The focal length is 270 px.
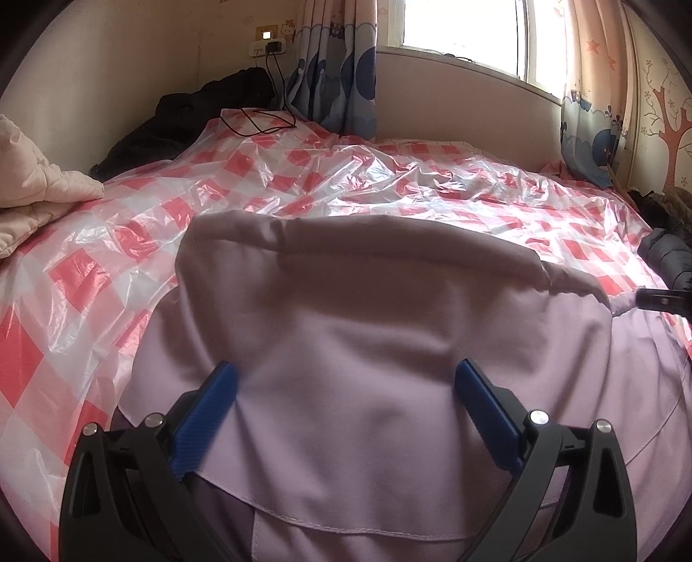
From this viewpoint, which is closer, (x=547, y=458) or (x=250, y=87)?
(x=547, y=458)

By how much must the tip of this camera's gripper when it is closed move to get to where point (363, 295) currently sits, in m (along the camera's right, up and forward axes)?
(0.010, 0.032, 0.017)

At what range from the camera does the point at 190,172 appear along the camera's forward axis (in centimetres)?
42.6

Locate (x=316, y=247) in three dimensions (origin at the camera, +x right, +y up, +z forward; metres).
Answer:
(-0.018, 0.025, 0.158)

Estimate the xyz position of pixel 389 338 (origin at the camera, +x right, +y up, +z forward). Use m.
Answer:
(0.022, -0.025, 0.134)

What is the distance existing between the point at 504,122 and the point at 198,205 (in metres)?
1.163

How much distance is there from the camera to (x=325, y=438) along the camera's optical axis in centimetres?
10.5

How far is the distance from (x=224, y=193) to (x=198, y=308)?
38.9 cm

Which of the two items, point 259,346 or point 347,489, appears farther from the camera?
point 259,346

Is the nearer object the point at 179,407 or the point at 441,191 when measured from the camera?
the point at 179,407

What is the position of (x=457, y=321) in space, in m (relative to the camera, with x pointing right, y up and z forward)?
(0.061, -0.017, 0.138)

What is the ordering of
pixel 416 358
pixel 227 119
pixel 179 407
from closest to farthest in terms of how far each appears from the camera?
1. pixel 179 407
2. pixel 416 358
3. pixel 227 119

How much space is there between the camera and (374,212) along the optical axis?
46.0 centimetres

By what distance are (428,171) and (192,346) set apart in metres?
0.642

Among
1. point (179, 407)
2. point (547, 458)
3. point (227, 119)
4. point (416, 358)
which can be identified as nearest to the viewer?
point (547, 458)

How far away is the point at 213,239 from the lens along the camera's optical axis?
16.2 centimetres

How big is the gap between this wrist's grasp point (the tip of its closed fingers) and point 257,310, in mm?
56

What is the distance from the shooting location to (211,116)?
0.506 m

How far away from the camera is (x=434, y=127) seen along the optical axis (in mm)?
852

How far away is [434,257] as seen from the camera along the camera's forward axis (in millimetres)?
152

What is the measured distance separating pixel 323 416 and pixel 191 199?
43.0 centimetres

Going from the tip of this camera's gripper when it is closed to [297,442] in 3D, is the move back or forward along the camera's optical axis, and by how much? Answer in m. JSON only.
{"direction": "back", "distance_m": 0.025}

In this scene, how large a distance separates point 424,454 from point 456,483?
0.022m

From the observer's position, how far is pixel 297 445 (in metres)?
0.104

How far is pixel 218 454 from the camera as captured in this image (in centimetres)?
9.7

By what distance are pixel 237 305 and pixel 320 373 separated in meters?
0.063

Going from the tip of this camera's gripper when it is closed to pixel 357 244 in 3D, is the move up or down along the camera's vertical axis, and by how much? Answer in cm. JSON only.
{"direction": "up", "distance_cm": 6.2}
